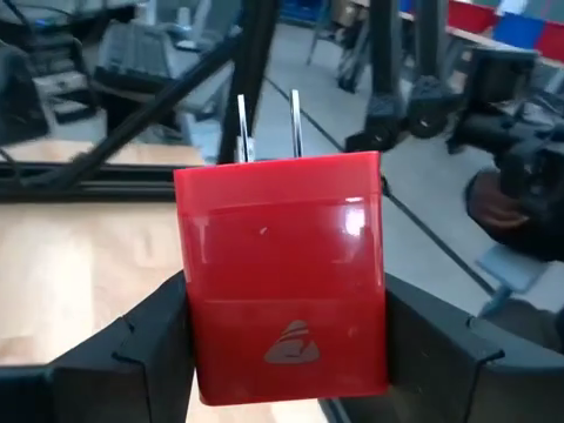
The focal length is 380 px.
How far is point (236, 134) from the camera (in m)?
0.50
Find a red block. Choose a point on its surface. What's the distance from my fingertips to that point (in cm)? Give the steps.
Where the fingertips would meet: at (280, 282), depth ≈ 11.0 cm
Red block: at (280, 282), depth ≈ 8.5 cm
Ahead = object depth - fingertip depth = 8.5 - 11.0 = -2.5 cm
Right of the fingertips ≈ -0.2 cm
Down from the fingertips ≈ -0.4 cm
Distance = √(ahead² + right² + down²) = √((-2.5)² + (-0.2)² + (-0.4)²) = 2.5 cm
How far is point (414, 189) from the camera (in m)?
2.67
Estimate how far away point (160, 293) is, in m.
0.09
